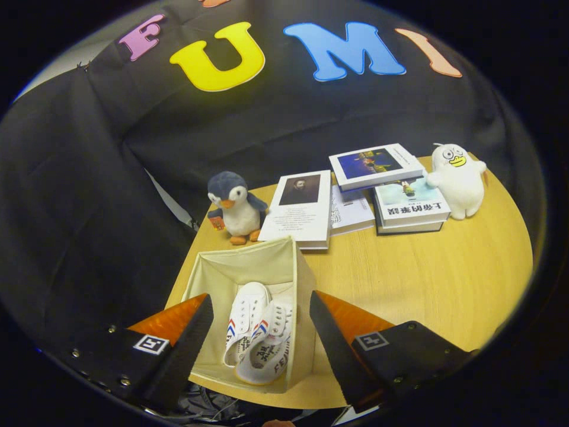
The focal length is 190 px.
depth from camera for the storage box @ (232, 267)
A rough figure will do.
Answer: 347 mm
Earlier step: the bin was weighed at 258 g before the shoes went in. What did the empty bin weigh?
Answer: The empty bin weighed 258 g.
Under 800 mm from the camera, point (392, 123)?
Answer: yes
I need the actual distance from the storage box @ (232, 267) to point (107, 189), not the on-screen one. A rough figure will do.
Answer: 728 mm
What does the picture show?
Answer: A gripper reaches over a wooden table with white shoes in a beige fabric bin, several books and two plush toys, in front of a black cloth with colourful letters.
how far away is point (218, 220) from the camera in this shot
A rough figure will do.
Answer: 541 mm
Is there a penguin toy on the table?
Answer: Yes, there is.
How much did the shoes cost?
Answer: Can't tell from the photo.
